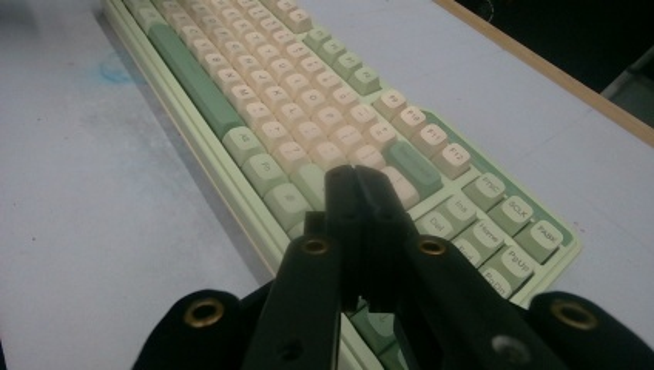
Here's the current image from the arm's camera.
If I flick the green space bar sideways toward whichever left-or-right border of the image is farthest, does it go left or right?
right
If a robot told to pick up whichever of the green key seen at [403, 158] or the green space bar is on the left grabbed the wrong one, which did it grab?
the green key
